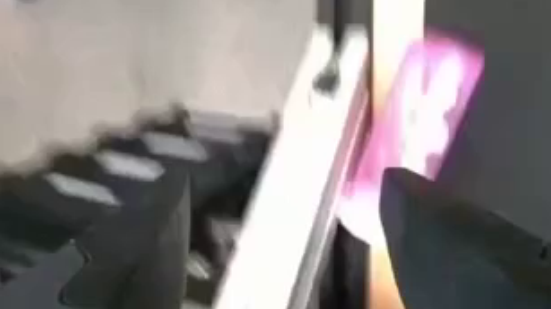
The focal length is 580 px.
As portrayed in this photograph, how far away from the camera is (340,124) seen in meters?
0.183

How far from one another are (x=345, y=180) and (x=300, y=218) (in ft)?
0.097

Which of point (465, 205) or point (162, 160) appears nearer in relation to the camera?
point (465, 205)

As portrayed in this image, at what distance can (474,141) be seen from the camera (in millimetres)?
187

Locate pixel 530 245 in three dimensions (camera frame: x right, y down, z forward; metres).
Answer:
(0.032, 0.011, 0.077)

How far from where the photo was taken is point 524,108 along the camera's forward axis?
6.99 inches

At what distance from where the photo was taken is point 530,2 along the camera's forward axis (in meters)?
0.168

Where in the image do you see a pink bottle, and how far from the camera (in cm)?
(426,117), 19.0 cm

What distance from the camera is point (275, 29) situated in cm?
99.1

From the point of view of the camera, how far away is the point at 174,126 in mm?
400

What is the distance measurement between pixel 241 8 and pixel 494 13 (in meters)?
0.874

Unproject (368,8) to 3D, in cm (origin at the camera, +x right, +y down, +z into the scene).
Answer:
(3.0, -4.8, 19.0)

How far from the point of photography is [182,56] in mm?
1111

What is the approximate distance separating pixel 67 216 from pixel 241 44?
0.771 m

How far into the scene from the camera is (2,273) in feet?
1.020

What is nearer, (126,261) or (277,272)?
(126,261)

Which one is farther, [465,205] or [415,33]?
[415,33]

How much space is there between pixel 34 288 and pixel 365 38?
15.0 cm
